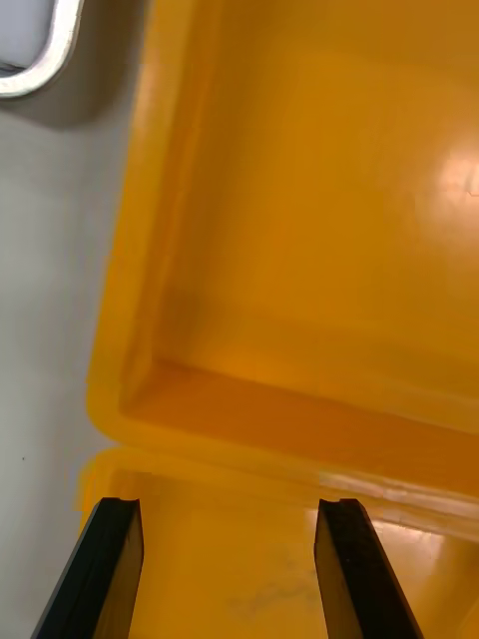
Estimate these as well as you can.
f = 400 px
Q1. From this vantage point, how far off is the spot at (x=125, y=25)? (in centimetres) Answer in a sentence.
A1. The spot at (x=125, y=25) lies at roughly 20.0 cm from the camera.

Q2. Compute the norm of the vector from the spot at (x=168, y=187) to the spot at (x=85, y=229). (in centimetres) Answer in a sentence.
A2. From the spot at (x=168, y=187) to the spot at (x=85, y=229) it is 6.6 cm.

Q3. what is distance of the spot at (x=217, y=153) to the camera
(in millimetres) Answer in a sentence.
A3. The range from the camera to the spot at (x=217, y=153) is 217 mm.

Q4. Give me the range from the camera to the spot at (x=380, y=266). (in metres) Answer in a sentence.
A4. Along the camera's viewing axis, the spot at (x=380, y=266) is 0.235 m out.

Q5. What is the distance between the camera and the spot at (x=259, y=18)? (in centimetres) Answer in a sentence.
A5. The distance between the lens and the spot at (x=259, y=18) is 19.7 cm.

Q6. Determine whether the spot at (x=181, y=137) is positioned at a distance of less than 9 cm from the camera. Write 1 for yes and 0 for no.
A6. 0

